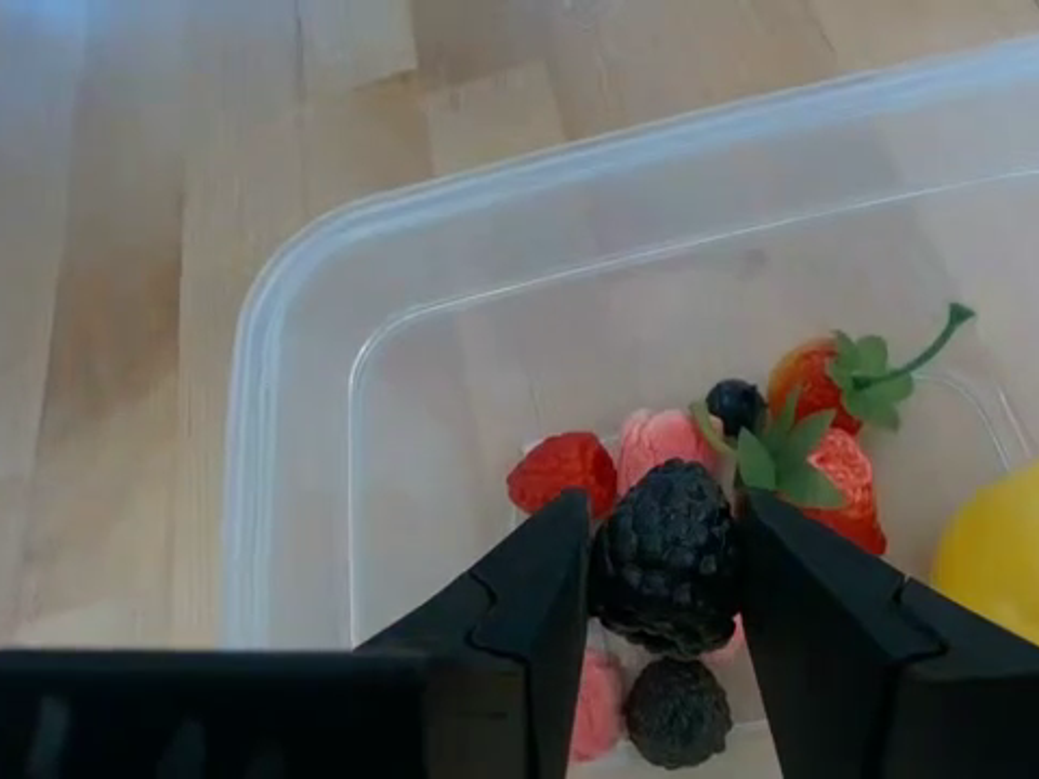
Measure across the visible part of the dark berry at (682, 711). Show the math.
Real size ≈ 2.2 cm
Edge pixels: (627, 720), (727, 704)
Apparent size = √((727 - 627)² + (720 - 704)²) = 101 px
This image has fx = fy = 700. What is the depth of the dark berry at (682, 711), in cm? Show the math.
Distance = focal length × real size / apparent size = 700 × 2.2 / 101 = 15.2 cm
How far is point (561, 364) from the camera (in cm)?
20.3
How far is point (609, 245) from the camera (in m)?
0.216
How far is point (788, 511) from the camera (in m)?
0.094
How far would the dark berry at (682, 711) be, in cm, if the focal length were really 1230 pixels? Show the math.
Distance = focal length × real size / apparent size = 1230 × 2.2 / 101 = 26.8 cm
